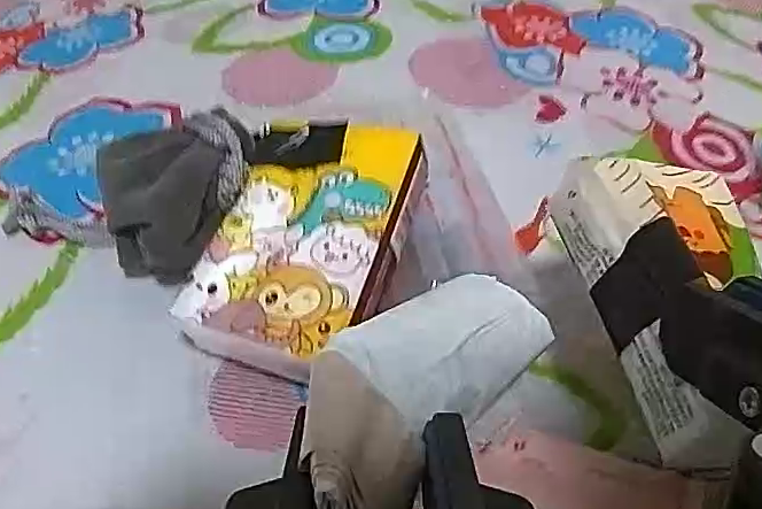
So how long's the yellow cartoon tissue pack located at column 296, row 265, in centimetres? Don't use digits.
Eight centimetres.
